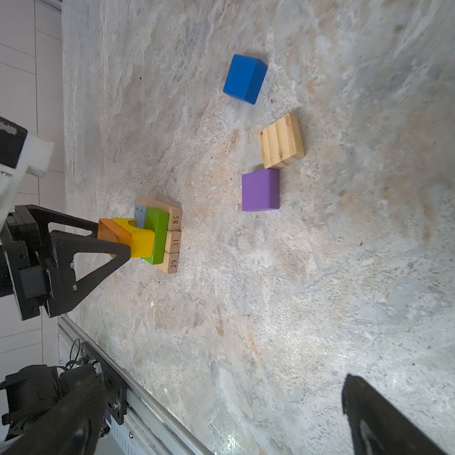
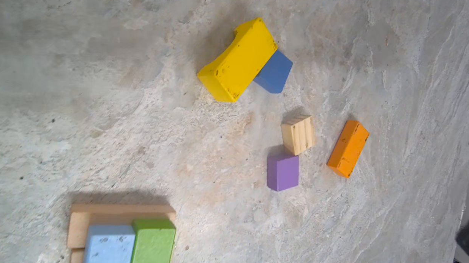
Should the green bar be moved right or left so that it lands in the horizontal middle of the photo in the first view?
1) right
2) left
1

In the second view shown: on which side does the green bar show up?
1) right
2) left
2

